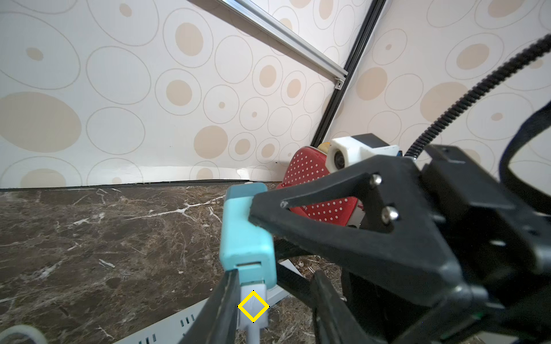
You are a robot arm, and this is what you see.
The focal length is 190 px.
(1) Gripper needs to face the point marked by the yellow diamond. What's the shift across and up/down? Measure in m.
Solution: left: 0.009 m, down: 0.007 m
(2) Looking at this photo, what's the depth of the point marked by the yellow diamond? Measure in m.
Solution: 0.091 m
